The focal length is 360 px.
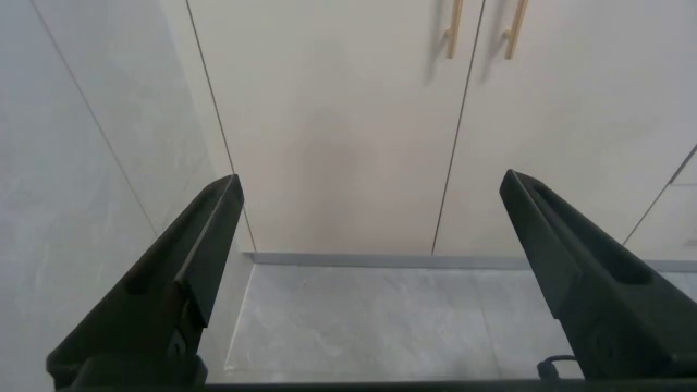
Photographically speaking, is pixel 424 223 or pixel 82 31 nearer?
pixel 82 31

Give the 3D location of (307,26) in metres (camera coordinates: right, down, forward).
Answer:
(-0.057, -0.249, 0.503)

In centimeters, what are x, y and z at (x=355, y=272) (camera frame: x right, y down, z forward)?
(2.0, 18.3, 90.5)

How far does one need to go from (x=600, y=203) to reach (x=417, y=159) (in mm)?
399

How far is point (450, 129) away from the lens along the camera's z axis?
1.992 ft

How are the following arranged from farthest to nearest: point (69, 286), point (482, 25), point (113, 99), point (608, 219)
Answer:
point (608, 219), point (482, 25), point (113, 99), point (69, 286)

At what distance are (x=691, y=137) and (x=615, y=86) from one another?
0.649 feet

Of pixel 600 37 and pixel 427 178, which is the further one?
pixel 427 178

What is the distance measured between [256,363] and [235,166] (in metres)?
0.410

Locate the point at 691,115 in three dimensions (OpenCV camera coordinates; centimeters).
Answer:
(57.4, -14.2, 58.3)

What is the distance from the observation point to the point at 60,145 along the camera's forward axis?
33.2 cm

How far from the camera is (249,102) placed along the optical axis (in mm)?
582

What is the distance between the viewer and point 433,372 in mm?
725

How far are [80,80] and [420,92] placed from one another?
17.49 inches

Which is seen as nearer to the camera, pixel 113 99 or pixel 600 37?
pixel 113 99

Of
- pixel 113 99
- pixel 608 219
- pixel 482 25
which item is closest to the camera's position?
pixel 113 99

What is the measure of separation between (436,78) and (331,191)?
0.930ft

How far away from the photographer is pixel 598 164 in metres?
0.650

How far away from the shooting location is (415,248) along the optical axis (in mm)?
812

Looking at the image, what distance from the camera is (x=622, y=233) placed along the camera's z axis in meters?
0.769

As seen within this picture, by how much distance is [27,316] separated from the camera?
29.4 centimetres

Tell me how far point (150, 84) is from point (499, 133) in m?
0.546

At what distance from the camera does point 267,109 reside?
588 millimetres
